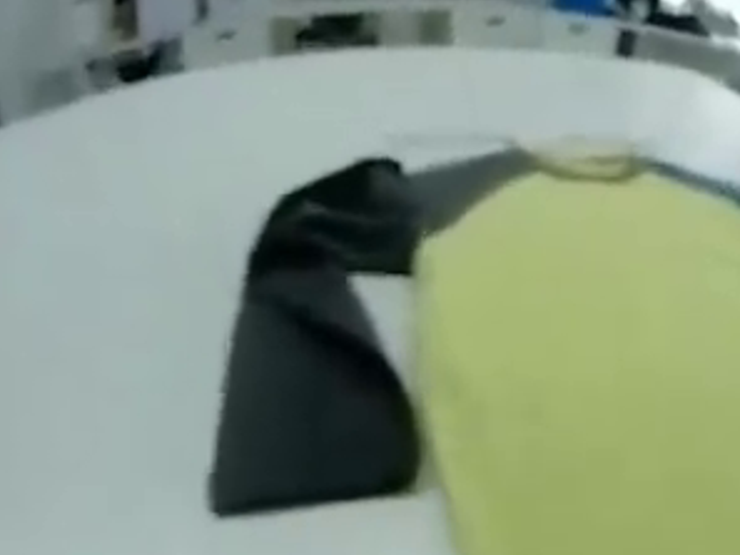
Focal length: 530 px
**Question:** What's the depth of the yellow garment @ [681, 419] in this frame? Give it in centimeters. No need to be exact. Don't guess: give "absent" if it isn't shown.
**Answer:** 20

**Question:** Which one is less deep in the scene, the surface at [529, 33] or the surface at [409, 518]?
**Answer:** surface at [409, 518]

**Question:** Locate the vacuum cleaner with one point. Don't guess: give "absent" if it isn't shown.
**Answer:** absent

